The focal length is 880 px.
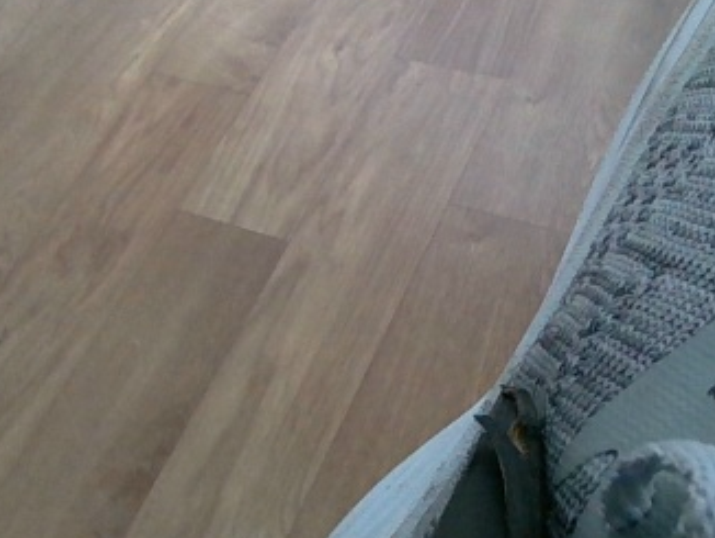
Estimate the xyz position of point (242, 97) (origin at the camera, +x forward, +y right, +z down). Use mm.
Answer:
(771, -98, -149)

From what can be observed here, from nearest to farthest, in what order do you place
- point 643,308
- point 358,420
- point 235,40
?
1. point 643,308
2. point 358,420
3. point 235,40

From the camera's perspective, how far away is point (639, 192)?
0.323ft

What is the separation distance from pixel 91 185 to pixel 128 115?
0.074 m

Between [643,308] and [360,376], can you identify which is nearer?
[643,308]

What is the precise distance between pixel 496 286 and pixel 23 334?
0.379m

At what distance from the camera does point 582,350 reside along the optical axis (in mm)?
89

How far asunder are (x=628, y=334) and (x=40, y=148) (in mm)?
799

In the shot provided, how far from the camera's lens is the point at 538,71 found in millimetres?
691

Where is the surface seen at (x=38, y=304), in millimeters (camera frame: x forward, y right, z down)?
(734, -253, 27)

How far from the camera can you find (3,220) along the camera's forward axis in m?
0.788

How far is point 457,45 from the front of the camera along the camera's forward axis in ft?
2.399

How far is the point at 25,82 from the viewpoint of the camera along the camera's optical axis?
2.817 ft

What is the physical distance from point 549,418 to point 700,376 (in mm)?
14

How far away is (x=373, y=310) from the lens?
634 millimetres

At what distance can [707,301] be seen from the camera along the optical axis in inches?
3.18

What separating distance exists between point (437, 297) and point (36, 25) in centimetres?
53.1

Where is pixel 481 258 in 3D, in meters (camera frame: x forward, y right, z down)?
(0.627, 0.090, -0.008)

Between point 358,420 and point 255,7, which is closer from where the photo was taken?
point 358,420

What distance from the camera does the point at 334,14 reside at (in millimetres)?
789

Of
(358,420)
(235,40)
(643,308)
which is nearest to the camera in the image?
(643,308)

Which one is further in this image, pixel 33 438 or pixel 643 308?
pixel 33 438

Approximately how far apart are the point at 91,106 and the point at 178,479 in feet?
1.220
